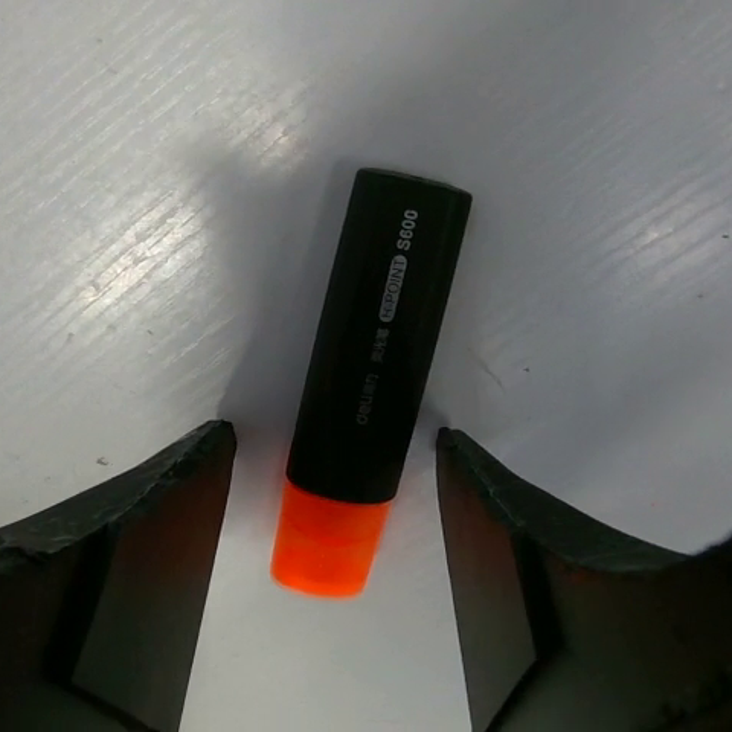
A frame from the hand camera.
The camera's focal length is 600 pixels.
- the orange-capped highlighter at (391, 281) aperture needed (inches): 1.0
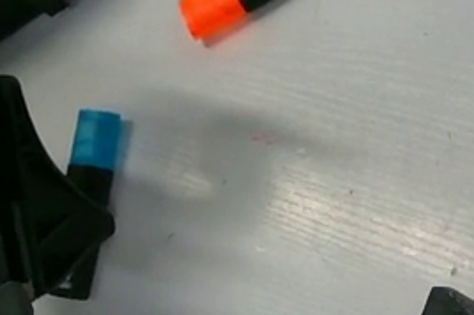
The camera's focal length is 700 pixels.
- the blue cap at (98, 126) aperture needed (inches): 1.0
